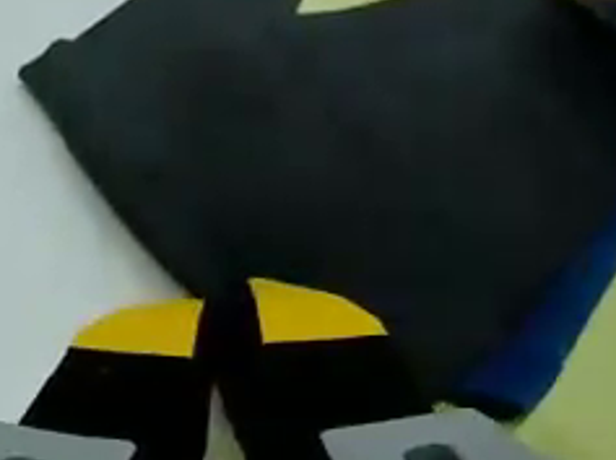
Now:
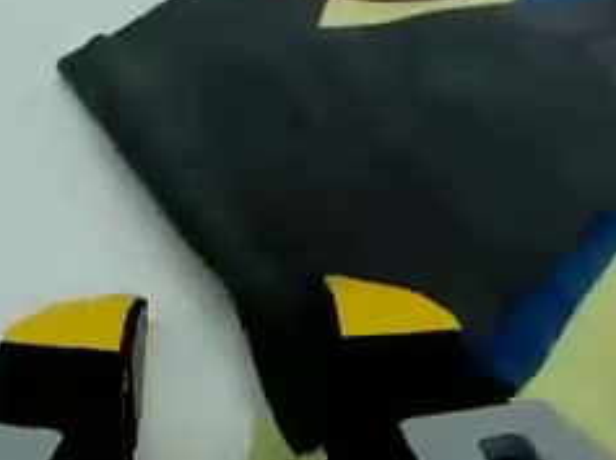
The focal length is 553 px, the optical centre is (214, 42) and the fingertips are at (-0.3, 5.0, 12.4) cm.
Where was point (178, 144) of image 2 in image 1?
[143, 146]
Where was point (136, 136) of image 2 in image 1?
[98, 142]
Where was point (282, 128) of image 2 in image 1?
[259, 123]
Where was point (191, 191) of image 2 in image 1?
[151, 195]
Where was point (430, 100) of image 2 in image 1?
[421, 81]
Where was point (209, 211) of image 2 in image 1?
[168, 215]
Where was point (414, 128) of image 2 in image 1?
[405, 113]
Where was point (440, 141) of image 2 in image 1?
[431, 131]
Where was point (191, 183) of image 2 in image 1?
[152, 187]
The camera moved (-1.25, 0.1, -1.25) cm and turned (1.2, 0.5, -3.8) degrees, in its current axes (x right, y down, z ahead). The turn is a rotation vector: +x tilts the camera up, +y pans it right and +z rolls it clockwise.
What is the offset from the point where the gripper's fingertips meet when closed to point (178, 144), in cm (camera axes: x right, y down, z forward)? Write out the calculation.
In image 1: (143, 146)
Lens distortion: small
With the camera's turn undone = (143, 146) rotated by (-1.2, -0.5, 3.8) degrees = (131, 153)
Parallax in x = 131 - 178 = -47 px
Pixels from centre = 131 - 214 = -83 px
Depth = (focal length * move right - pixels from centre * move ahead) / parallax = (553 * (-1.25) - (-83) * (-1.25)) / (-47) = (-691.25 - 103.75) / (-47) = -795 / (-47) = 16.9 cm
Right of the camera = (x - centre x) * depth / focal length = (178 - 214) * 16.9 / 553 = -1.1 cm
Down from the camera = (y - centre y) * depth / focal length = (144 - 42) * 16.9 / 553 = 3.1 cm
From the fingertips = (right, down, depth) - fingertips = (-1.1, 3.1, 16.9) - (-0.3, 5.0, 12.4) = (-0.8, -1.9, 4.5) cm
Between the fingers? no
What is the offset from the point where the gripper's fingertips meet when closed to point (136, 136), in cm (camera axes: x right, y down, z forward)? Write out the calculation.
In image 1: (98, 142)
Lens distortion: small
With the camera's turn undone = (98, 142) rotated by (-1.2, -0.5, 3.8) degrees = (86, 146)
Parallax in x = 86 - 136 = -50 px
Pixels from centre = 86 - 214 = -128 px
Depth = (focal length * move right - pixels from centre * move ahead) / parallax = (553 * (-1.25) - (-128) * (-1.25)) / (-50) = (-691.25 - 160) / (-50) = -851.25 / (-50) = 17.0 cm
Right of the camera = (x - centre x) * depth / focal length = (136 - 214) * 17.0 / 553 = -2.4 cm
Down from the camera = (y - centre y) * depth / focal length = (136 - 42) * 17.0 / 553 = 2.9 cm
From the fingertips = (right, down, depth) - fingertips = (-2.4, 2.9, 17.0) - (-0.3, 5.0, 12.4) = (-2.1, -2.1, 4.6) cm
Between the fingers? no
